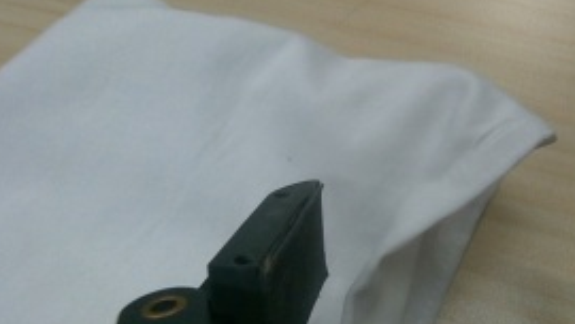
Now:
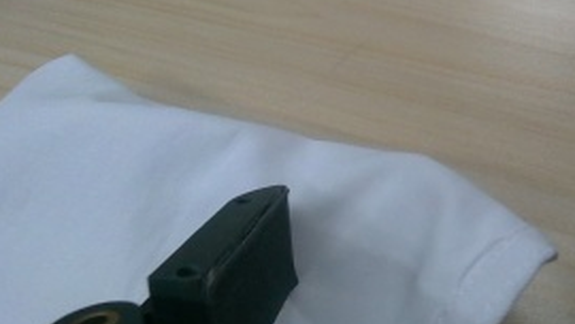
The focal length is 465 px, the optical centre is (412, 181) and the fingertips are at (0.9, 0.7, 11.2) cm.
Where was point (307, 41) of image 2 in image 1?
out of view
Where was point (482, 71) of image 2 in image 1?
[477, 22]
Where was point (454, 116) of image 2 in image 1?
[454, 57]
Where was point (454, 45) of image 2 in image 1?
[452, 2]
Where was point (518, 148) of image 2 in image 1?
[509, 82]
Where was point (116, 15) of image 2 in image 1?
out of view
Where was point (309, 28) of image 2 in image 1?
out of view
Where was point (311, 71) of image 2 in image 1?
[325, 19]
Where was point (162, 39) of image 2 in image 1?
out of view
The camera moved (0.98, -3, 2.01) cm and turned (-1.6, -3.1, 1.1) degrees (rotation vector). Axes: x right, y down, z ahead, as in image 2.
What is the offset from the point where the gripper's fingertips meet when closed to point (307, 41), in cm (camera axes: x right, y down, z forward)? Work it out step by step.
Same point in image 1: out of view, so can't triangulate
Depth by eye ≈ 17.5 cm
Right of the camera = (x - centre x) × depth / focal length = (307 - 412) × 17.5 / 465 = -4.0 cm
Down from the camera = (y - centre y) × depth / focal length = (41 - 181) × 17.5 / 465 = -5.3 cm
Offset = (right, down, depth) - fingertips = (-4.0, -5.3, 17.5) - (0.9, 0.7, 11.2) = (-4.9, -6.0, 6.3) cm
Would the fingertips close on that exact spot? no
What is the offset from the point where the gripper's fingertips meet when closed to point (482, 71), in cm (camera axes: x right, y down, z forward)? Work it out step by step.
Same point in image 1: (477, 22)
Lens distortion: small
With the camera's turn undone = (477, 22) rotated by (1.6, 3.1, -1.1) degrees = (500, 4)
Parallax in y = 4 - 71 = -67 px
Pixels from centre = 4 - 181 = -177 px
Depth = (focal length × move down - pixels from centre × move ahead) / parallax = (465 × (-3) - (-177) × 2.01) / (-67) = (-1395 - (-355.77)) / (-67) = -1039.23 / (-67) = 15.5 cm
Right of the camera = (x - centre x) × depth / focal length = (482 - 412) × 15.5 / 465 = 2.3 cm
Down from the camera = (y - centre y) × depth / focal length = (71 - 181) × 15.5 / 465 = -3.7 cm
Offset = (right, down, depth) - fingertips = (2.3, -3.7, 15.5) - (0.9, 0.7, 11.2) = (1.4, -4.4, 4.3) cm
Would the fingertips close on that exact spot? no
